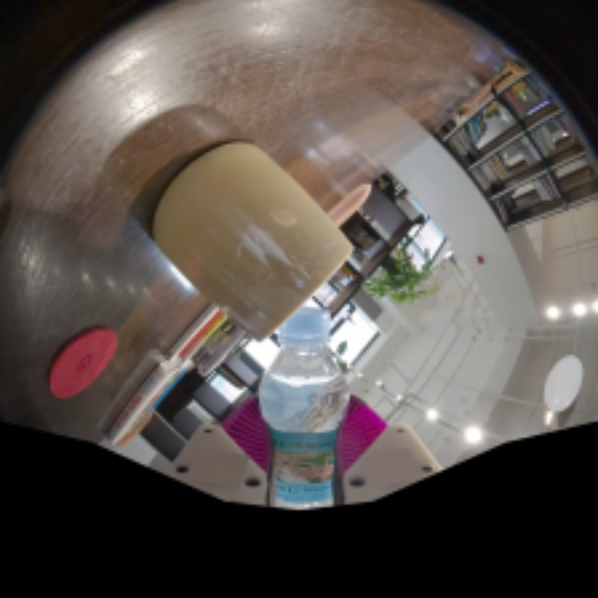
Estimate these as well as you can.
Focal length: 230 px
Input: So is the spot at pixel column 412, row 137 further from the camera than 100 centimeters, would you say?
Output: No.
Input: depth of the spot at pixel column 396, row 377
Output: That's 538.1 centimeters.
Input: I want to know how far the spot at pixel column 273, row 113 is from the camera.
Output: Around 10.3 centimeters.
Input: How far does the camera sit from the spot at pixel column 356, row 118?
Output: 18.8 centimeters, roughly.
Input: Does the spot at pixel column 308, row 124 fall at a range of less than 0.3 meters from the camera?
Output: Yes.
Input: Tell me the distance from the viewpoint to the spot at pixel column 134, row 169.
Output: It's roughly 6.5 centimeters from the lens.
